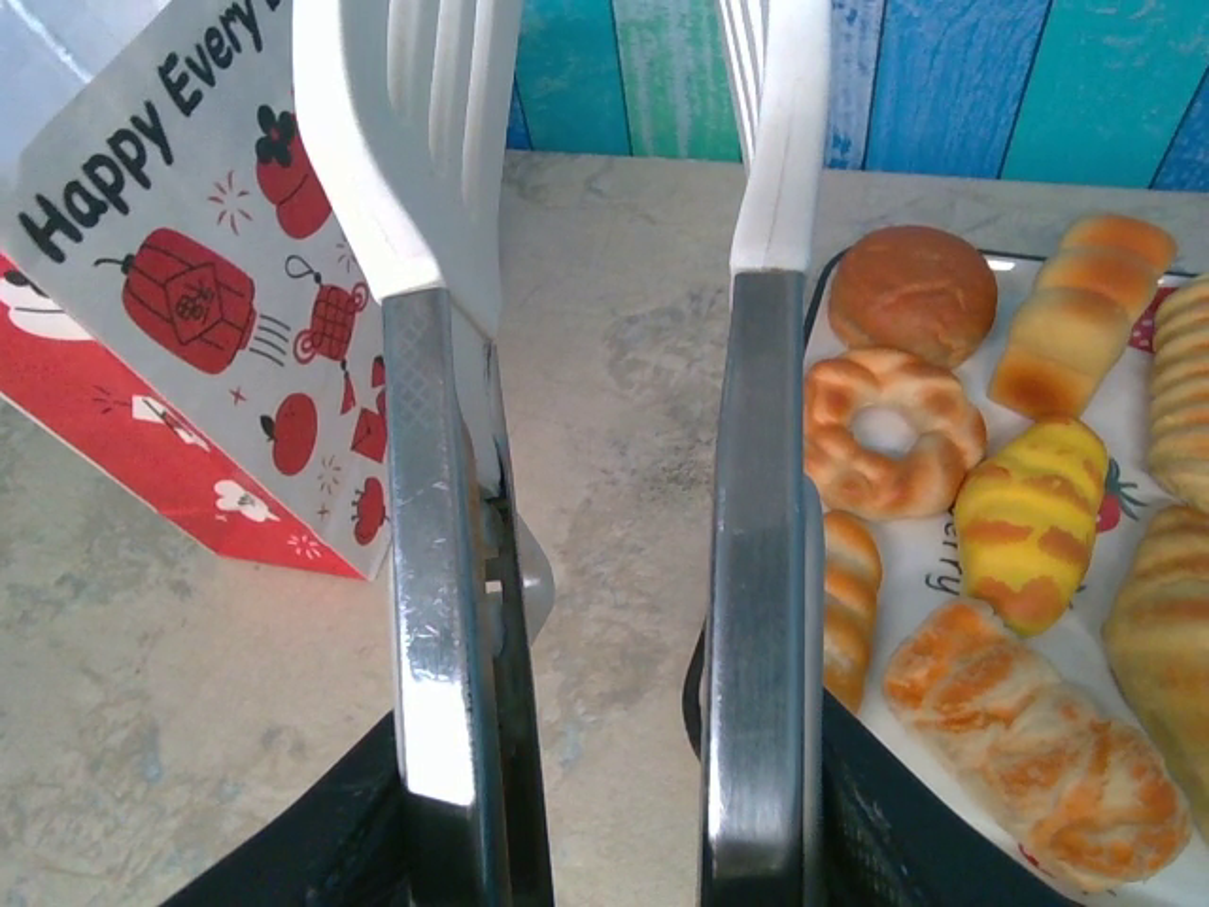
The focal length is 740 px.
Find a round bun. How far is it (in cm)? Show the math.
Location: (911, 291)
Endpoints: (834, 276), (995, 309)
Size in pixels = √((995 − 834)² + (309 − 276)²) = 164 px
Real size ≈ 9.0 cm
Depth = focal length × real size / size in pixels = 740 × 9.0 / 164 = 40.6 cm
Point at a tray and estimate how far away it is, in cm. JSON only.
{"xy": [930, 560], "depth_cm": 36.9}
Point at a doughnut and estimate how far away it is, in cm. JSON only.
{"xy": [892, 435], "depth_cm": 40.8}
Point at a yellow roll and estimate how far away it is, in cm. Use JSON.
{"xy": [1030, 520], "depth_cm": 33.3}
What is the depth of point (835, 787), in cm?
6.5
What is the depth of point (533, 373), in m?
0.492
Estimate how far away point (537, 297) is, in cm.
53.3
